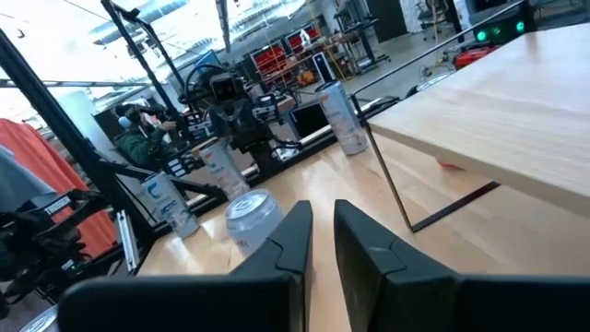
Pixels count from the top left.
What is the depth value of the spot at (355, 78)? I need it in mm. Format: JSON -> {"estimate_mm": 4563}
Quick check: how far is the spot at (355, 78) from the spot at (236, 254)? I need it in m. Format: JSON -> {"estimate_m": 4.437}
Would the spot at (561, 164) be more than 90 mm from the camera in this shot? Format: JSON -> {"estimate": true}
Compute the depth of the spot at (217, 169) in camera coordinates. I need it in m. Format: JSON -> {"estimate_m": 0.655}
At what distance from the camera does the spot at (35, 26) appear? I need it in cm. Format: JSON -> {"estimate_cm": 359.5}
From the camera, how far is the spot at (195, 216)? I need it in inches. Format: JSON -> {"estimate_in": 30.3}
